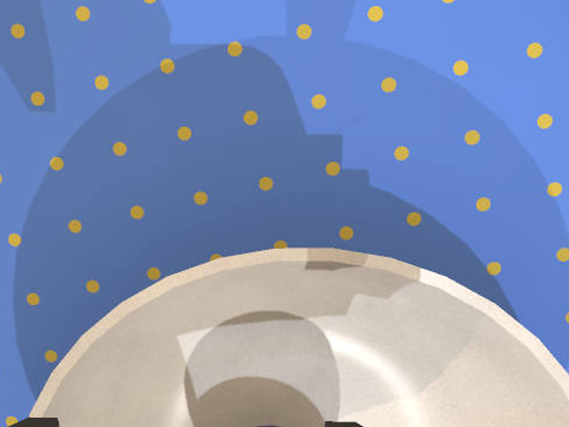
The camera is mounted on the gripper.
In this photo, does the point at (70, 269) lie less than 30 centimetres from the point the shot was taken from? Yes.
